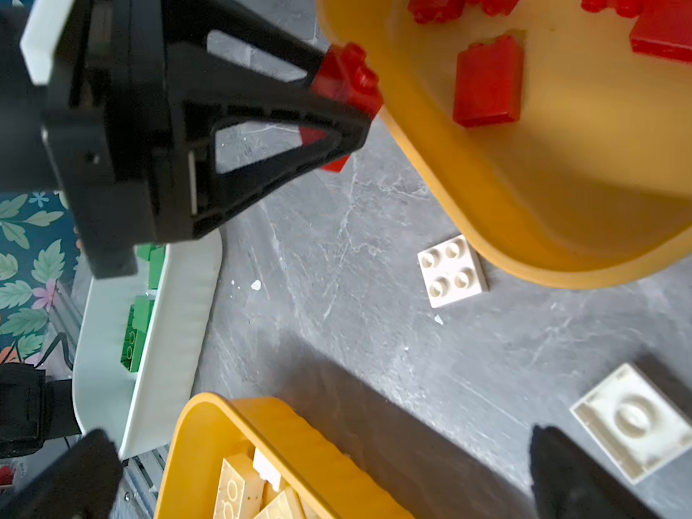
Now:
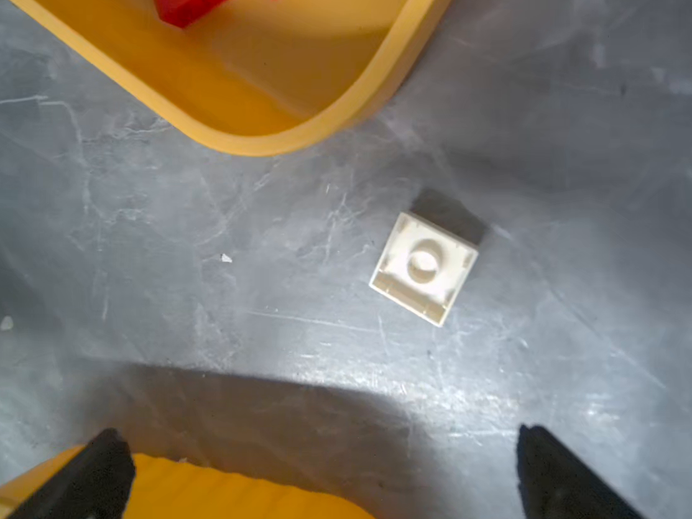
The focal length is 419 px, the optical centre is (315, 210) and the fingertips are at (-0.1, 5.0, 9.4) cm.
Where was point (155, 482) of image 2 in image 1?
[324, 460]
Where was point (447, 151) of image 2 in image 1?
out of view
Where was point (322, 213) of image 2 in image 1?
[541, 324]
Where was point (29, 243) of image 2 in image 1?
[290, 238]
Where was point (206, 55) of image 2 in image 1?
[481, 158]
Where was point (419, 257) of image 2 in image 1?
[630, 410]
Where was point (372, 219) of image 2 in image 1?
[589, 352]
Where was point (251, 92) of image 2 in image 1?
[513, 204]
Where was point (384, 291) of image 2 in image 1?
[583, 421]
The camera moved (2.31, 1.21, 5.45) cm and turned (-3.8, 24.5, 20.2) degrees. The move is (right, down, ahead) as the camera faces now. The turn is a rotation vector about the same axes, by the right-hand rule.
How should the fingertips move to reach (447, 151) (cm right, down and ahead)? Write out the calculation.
Same point in image 1: out of view, so can't triangulate
Depth by eye ≈ 16.6 cm
Right of the camera = (x - centre x) · depth / focal length = (447 - 315) · 16.6 / 419 = 5.2 cm
Down from the camera = (y - centre y) · depth / focal length = (151 - 210) · 16.6 / 419 = -2.3 cm
Offset = (right, down, depth) - fingertips = (5.2, -2.3, 16.6) - (-0.1, 5.0, 9.4) = (5.3, -7.3, 7.2) cm
Between the fingers? no
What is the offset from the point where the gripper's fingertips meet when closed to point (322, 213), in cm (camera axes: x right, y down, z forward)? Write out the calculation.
Same point in image 1: (541, 324)
Lens distortion: small, but non-square pixels can throw off triangulation
Depth by eye ≈ 18.8 cm
Right of the camera = (x - centre x) · depth / focal length = (322 - 315) · 18.8 / 419 = 0.3 cm
Down from the camera = (y - centre y) · depth / focal length = (213 - 210) · 18.8 / 419 = 0.1 cm
Offset = (right, down, depth) - fingertips = (0.3, 0.1, 18.8) - (-0.1, 5.0, 9.4) = (0.4, -4.9, 9.4) cm
Between the fingers? no
